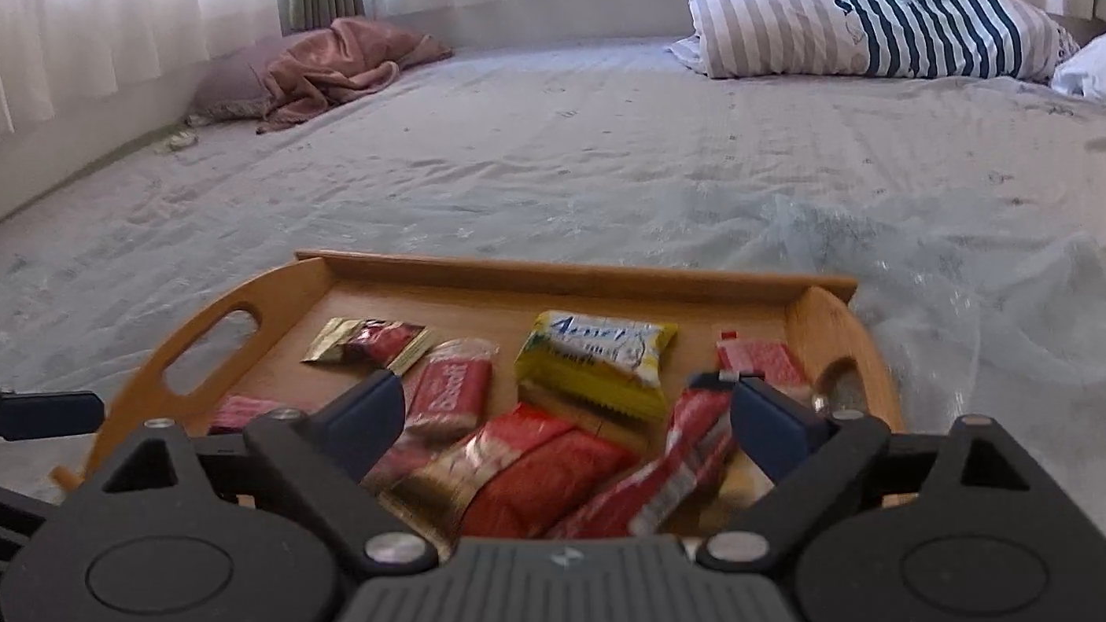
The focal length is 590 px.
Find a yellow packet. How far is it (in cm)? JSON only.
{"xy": [604, 360], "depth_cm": 24.6}
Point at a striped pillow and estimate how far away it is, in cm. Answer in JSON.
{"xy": [879, 23], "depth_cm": 97.5}
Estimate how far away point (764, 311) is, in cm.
32.0
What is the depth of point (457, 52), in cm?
162.3
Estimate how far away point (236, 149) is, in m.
0.868
